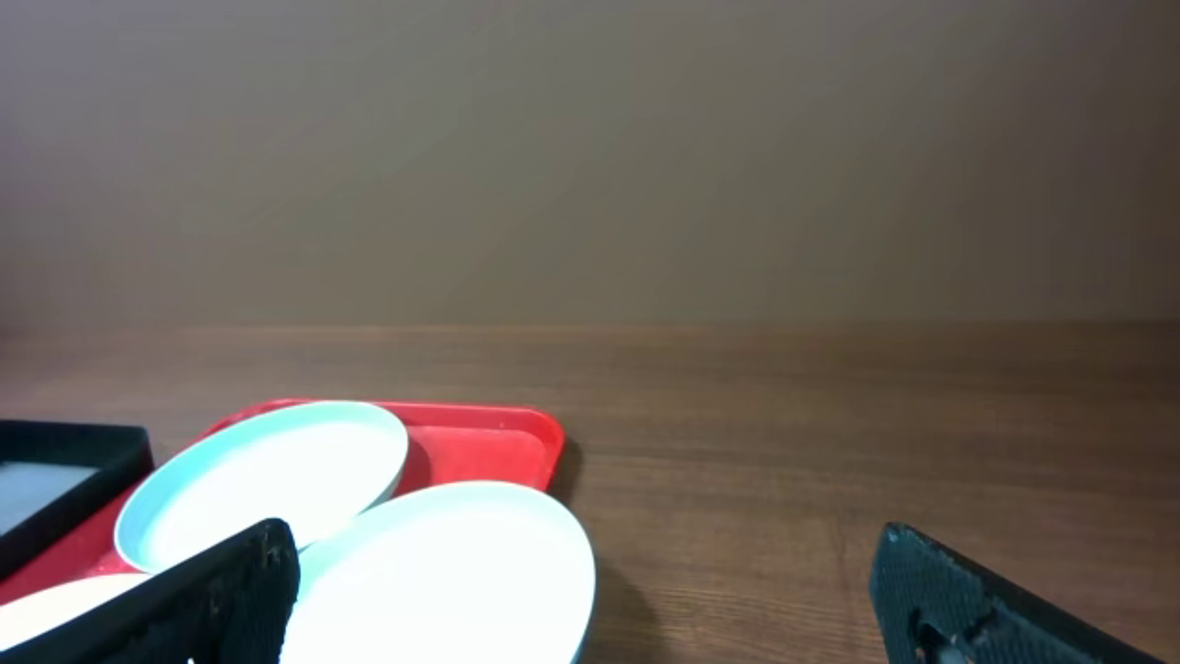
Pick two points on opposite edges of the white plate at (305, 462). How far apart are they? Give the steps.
Real span ≈ 18.0 cm
Edges: (123, 506), (405, 458)
Span in pixels = sqrt((405 - 123)^2 + (506 - 458)^2) = 286 px
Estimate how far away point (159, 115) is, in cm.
64.7
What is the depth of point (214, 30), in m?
0.592
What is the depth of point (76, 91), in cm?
65.4
